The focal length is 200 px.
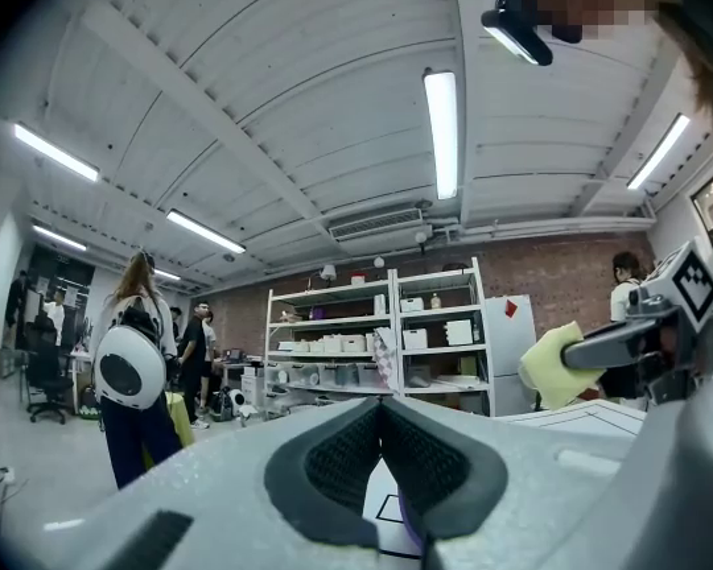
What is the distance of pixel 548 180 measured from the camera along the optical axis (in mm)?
1760

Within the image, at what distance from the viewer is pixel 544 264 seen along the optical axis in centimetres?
224.9

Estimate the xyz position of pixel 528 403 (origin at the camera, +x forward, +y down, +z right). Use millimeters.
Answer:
(1430, 1229, 1778)

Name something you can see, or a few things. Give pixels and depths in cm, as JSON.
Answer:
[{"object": "cloth", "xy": [555, 364], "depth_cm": 13.7}]

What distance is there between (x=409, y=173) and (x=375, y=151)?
496 mm

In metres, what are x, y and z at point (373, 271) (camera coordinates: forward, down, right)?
(3.291, -0.233, 0.269)

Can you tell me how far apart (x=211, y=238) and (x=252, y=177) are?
3.396ft

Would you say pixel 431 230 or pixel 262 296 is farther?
pixel 262 296

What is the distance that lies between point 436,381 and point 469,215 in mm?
2432

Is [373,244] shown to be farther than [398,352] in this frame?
Yes

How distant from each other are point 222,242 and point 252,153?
1423mm

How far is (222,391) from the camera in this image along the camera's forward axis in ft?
8.471

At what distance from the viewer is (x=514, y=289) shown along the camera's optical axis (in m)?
2.362

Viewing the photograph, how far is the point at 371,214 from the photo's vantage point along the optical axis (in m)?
2.728

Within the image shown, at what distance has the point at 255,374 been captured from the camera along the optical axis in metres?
3.005

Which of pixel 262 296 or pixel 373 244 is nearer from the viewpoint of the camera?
pixel 373 244

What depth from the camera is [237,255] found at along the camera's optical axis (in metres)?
3.830

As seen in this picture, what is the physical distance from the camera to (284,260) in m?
4.169
